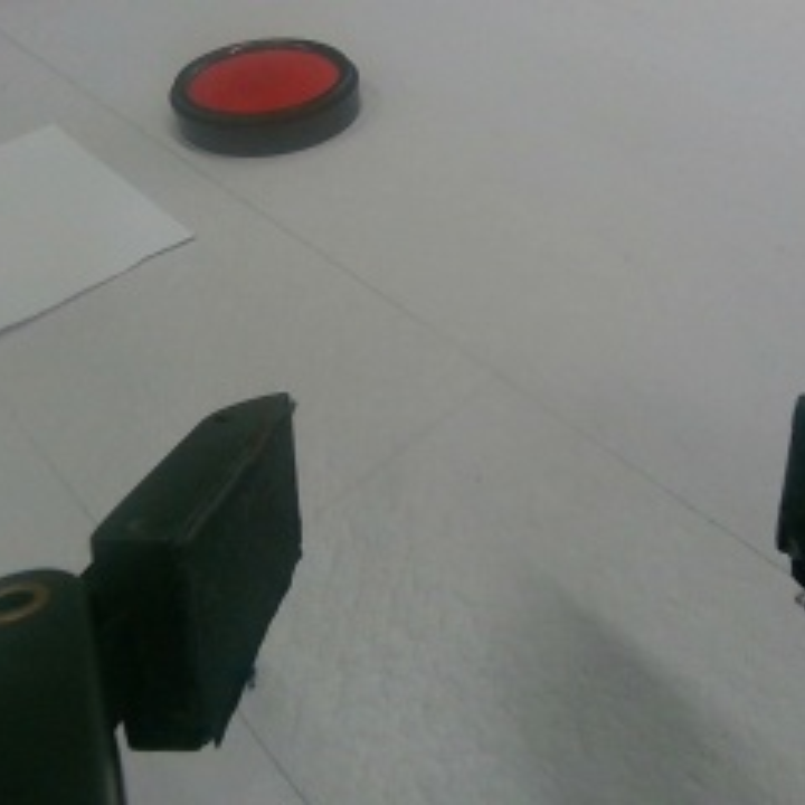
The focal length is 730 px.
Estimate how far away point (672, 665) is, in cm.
13.3
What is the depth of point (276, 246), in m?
0.220
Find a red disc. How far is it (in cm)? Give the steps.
Position in the image: (259, 82)
Edges: (188, 88), (335, 74)
Span in the image = √((335 − 188)² + (88 − 74)²) = 148 px
Physical span ≈ 5.4 cm
Distance = focal length × physical span ÷ span in the image = 730 × 5.4 ÷ 148 = 26.6 cm
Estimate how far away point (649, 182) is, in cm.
23.9
